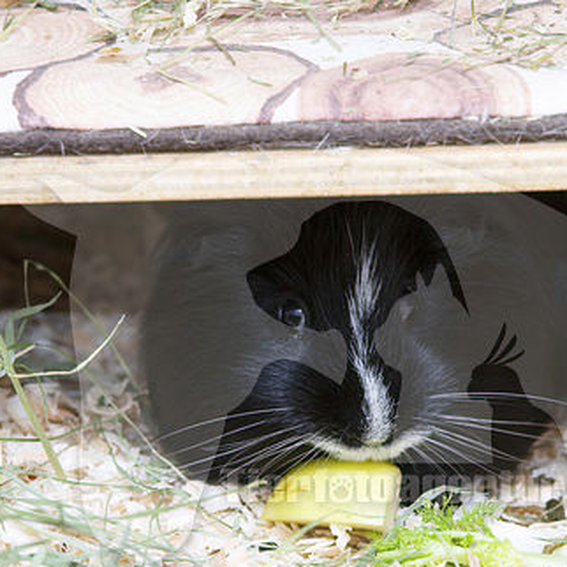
From the green vegetable piece seen at (x=465, y=546), how far is the yellow food piece seen at (x=337, y=495)?
Answer:
roughly 4 cm
Find the distance between the green vegetable piece seen at (x=465, y=546) and the camera.
Answer:
roughly 44 cm
If you measured the yellow food piece seen at (x=337, y=495) with a tape, what would you get along its longest side?
Answer:
roughly 4 cm
